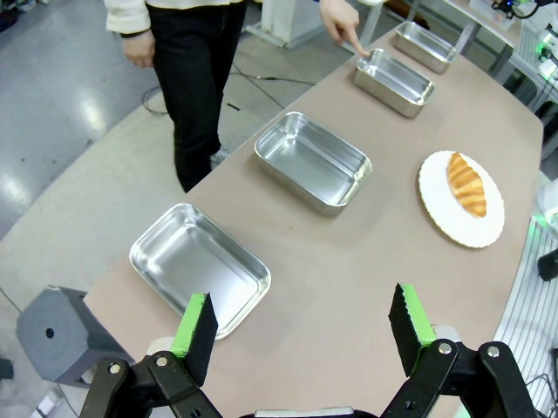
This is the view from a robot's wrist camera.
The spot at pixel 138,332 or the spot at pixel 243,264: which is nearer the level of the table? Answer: The spot at pixel 138,332 is lower.
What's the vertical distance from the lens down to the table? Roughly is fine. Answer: It's 0.47 m up.
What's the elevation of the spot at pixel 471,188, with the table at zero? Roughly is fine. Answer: It's 0.04 m up.
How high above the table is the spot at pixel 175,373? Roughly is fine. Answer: Its height is 0.37 m.
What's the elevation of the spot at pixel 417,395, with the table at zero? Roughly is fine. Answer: Its height is 0.39 m.
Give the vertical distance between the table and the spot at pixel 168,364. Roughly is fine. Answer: Its height is 0.37 m.
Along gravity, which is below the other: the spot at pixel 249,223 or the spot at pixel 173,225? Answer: The spot at pixel 249,223 is lower.
